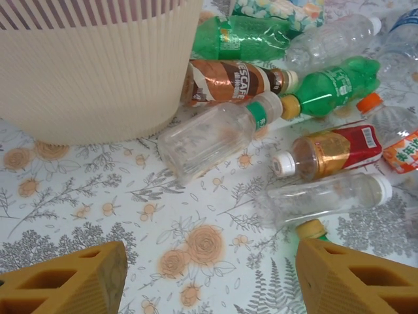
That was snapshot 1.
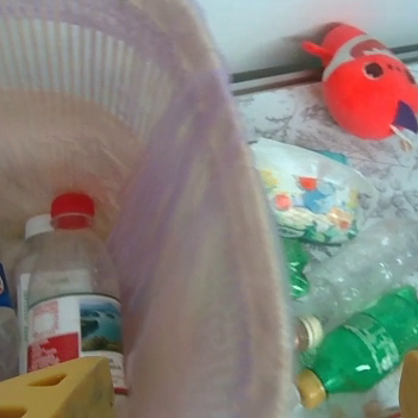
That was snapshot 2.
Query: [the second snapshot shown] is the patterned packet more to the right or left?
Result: right
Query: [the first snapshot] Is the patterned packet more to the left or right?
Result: right
